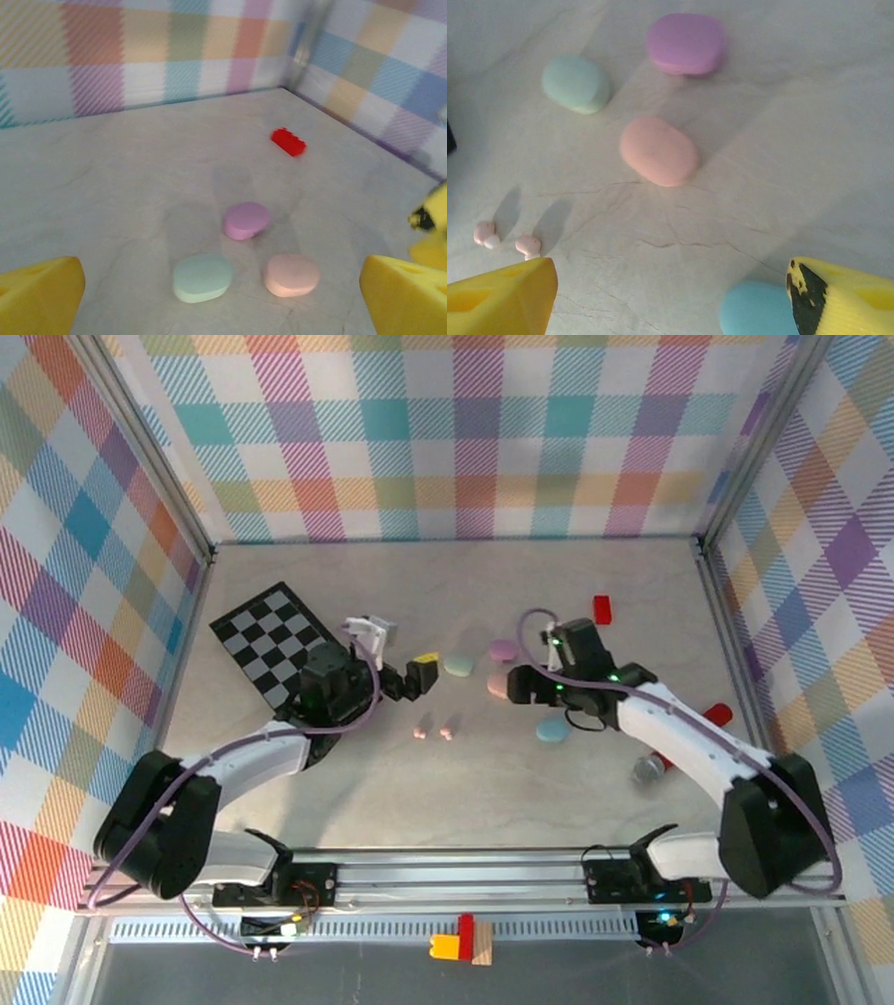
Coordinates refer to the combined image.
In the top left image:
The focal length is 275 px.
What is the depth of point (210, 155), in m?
0.457
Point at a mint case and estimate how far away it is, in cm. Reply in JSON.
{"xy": [202, 277], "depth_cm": 25.9}
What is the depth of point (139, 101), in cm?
54.7
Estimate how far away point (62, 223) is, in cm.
30.0
